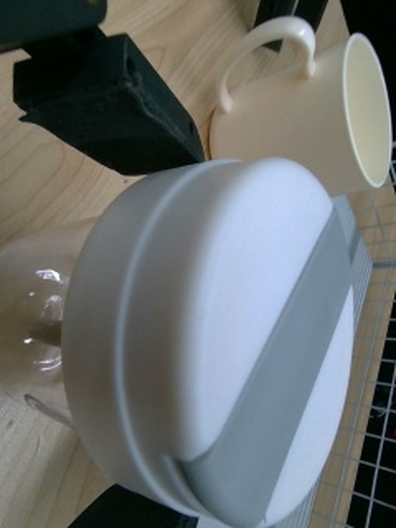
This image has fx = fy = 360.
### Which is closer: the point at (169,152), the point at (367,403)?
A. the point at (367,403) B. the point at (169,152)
B. the point at (169,152)

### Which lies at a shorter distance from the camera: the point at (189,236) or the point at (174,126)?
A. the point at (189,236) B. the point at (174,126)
A. the point at (189,236)

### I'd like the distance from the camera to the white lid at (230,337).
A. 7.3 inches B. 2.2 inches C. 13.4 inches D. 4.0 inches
B. 2.2 inches

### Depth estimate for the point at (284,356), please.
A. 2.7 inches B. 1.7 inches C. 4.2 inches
A. 2.7 inches

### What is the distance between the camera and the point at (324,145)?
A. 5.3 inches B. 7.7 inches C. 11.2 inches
B. 7.7 inches

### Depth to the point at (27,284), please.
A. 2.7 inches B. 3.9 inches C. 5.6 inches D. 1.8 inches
B. 3.9 inches

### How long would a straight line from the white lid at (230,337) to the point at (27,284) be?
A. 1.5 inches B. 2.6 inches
B. 2.6 inches

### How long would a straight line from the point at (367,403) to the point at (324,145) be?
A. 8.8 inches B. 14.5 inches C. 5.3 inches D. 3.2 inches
B. 14.5 inches

